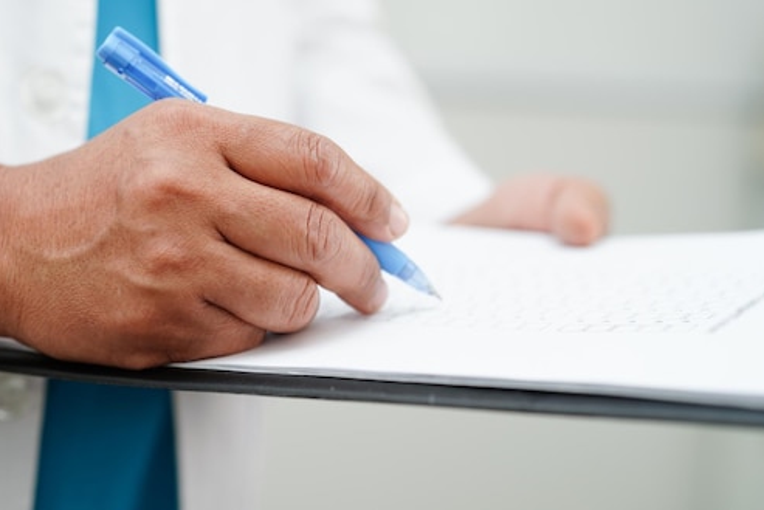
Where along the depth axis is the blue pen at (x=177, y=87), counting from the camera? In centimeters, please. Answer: 38.1 centimeters, roughly.
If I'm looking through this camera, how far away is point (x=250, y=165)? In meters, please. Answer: Maybe 0.351 meters.
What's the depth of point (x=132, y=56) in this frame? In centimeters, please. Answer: I'd say 36.5 centimeters.
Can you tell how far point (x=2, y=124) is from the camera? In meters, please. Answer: The depth is 0.434 meters.
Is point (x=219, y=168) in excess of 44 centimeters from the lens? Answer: no
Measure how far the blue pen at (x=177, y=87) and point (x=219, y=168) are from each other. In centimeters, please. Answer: Roughly 4.5 centimeters.
